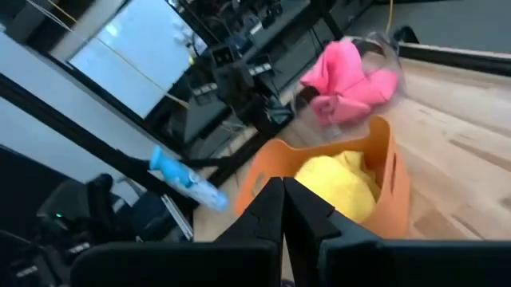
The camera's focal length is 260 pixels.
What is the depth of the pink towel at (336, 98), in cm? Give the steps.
True span ~ 15.5 cm
Endpoints: (319, 121), (362, 67)
Apparent span = sqrt((362 - 319)**2 + (121 - 67)**2) = 69 px
Distance from the camera = focal length * true span / apparent span = 260 * 15.5 / 69 = 58.4 cm
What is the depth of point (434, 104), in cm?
48.1
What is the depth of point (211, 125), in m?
1.21
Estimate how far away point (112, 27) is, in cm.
286.2
